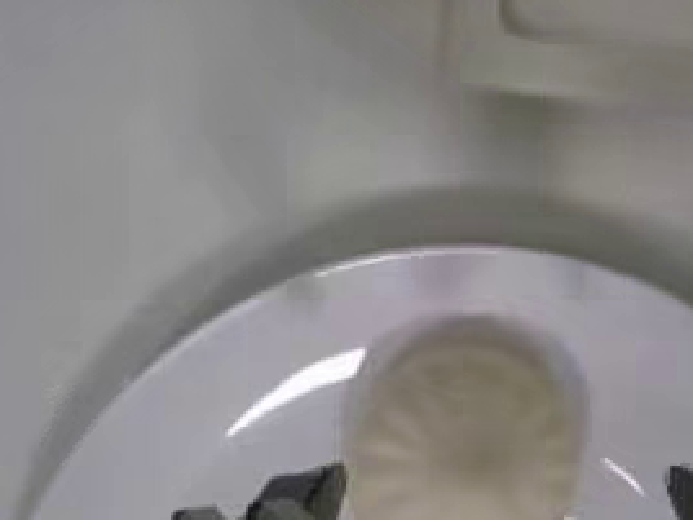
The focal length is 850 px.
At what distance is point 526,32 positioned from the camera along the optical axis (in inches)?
6.93

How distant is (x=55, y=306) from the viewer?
319 mm

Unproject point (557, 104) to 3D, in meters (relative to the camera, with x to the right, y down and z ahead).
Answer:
(0.079, -0.058, 0.310)

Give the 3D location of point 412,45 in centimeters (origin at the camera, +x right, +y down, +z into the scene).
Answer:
(2.6, -8.0, 31.8)

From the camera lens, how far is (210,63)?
0.32 m

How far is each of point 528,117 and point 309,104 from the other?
8.1 centimetres

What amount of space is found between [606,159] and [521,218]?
3.9 cm

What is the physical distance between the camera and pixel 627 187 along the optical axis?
0.31 meters

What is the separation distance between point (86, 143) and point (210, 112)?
46mm

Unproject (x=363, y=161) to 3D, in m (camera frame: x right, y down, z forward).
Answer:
(0.007, -0.036, 0.315)

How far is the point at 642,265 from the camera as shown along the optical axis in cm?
30.4

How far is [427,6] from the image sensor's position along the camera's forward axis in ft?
1.04

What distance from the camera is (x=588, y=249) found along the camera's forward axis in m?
0.31

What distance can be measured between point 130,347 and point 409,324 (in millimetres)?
102

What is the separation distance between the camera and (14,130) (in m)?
0.33

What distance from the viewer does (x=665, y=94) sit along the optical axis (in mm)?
305

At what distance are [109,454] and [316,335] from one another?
3.09 inches

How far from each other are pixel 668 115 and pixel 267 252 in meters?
0.16
